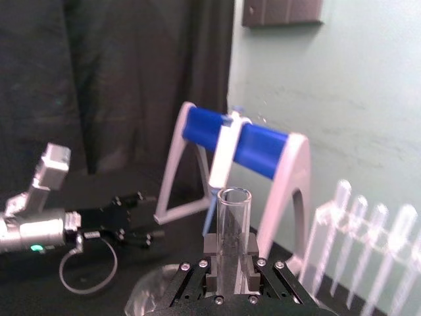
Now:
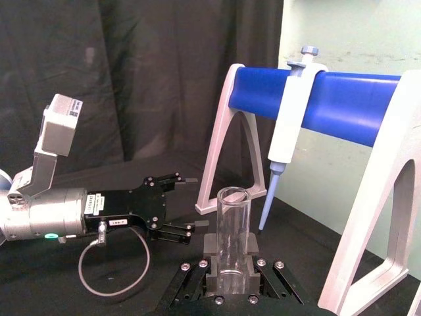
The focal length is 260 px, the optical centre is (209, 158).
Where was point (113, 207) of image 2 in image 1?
[88, 223]
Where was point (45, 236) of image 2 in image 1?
[32, 248]
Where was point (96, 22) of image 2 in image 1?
[64, 52]
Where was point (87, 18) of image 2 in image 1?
[56, 48]
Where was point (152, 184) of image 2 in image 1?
[119, 203]
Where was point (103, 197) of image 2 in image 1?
[80, 216]
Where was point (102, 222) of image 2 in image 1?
[79, 235]
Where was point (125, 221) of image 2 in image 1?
[98, 234]
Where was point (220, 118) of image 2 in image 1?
[175, 144]
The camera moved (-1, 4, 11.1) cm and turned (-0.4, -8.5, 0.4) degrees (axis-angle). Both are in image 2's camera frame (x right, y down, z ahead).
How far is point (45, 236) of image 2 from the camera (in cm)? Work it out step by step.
Same point in image 1: (32, 248)
Lens distortion: small
Corrected for the turn = (32, 248) rotated by (0.4, 8.5, -0.4) degrees = (84, 240)
Shift in x = 84 - 45 = 39 px
Pixels from centre = 84 - 209 = -125 px
Depth = (focal length * move right - pixels from centre * move ahead) / shift = (260 * (-1) - (-125) * 11.1) / 39 = (-260 - (-1387.5)) / 39 = 1127.5 / 39 = 28.9 cm
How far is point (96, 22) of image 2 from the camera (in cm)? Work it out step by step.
Same point in image 1: (64, 52)
Lens distortion: small
Corrected for the turn = (64, 52) rotated by (0.4, 8.5, -0.4) degrees = (110, 58)
Shift in y = 58 - 22 = 36 px
Pixels from centre = 58 - 158 = -100 px
Depth = (focal length * move down - pixels from centre * move ahead) / shift = (260 * 4 - (-100) * 11.1) / 36 = (1040 - (-1110)) / 36 = 2150 / 36 = 59.7 cm
